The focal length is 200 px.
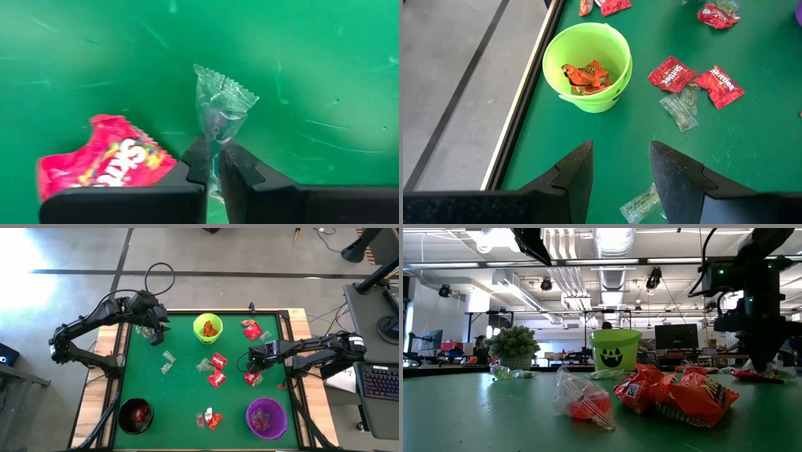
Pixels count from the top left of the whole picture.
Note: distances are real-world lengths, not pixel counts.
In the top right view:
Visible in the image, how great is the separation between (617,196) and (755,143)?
26.9cm

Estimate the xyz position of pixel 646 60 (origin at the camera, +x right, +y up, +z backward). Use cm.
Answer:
(9.4, 12.0, -45.1)

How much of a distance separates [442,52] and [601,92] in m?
2.008

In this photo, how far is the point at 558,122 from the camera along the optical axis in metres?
0.425

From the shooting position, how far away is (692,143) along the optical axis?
379 mm

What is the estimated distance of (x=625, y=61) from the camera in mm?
359

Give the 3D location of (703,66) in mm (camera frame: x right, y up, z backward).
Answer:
(211, 101, -430)

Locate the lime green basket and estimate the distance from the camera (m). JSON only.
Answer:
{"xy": [587, 65], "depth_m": 0.422}

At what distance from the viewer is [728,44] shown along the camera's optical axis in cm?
44.1

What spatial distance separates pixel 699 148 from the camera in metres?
0.374

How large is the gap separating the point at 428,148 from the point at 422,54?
2.887 ft

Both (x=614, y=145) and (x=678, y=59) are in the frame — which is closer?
(x=614, y=145)

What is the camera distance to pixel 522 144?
41.7 centimetres

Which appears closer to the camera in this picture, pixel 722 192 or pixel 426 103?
pixel 722 192

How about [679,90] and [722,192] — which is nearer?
[722,192]

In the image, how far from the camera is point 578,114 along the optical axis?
425 mm

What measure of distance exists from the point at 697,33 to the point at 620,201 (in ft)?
1.310

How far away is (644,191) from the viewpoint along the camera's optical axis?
35.9cm
